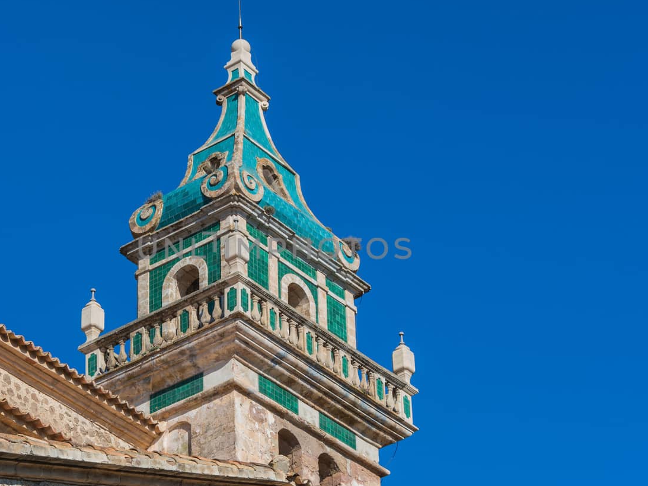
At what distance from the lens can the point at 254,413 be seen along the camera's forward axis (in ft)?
93.9

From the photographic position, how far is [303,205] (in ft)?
111

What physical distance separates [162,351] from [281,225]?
370 cm

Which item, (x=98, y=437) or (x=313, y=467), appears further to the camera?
(x=313, y=467)

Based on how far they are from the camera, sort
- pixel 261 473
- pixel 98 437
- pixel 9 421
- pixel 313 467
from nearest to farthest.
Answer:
pixel 261 473 → pixel 9 421 → pixel 98 437 → pixel 313 467

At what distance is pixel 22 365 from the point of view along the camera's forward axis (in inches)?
930

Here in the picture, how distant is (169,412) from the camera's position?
2906cm

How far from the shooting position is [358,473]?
30413mm

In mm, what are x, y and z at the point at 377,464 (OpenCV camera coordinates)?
(899, 3742, 30891)

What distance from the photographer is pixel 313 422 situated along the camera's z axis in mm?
29831

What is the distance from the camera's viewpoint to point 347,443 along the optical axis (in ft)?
100

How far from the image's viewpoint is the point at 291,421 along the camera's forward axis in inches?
1156

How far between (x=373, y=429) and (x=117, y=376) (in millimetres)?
4490

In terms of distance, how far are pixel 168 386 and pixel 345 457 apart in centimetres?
328

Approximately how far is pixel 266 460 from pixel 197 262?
4.71 m

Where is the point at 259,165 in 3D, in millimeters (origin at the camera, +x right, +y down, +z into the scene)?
(-1192, -1428, 33763)

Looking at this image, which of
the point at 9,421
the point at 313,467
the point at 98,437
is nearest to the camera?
the point at 9,421

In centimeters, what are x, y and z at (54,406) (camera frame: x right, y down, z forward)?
(-357, 217, 2419)

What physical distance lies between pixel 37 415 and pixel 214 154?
429 inches

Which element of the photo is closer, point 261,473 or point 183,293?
point 261,473

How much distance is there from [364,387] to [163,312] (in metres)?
3.76

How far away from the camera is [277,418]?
95.5 ft

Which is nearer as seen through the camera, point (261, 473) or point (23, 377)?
point (261, 473)
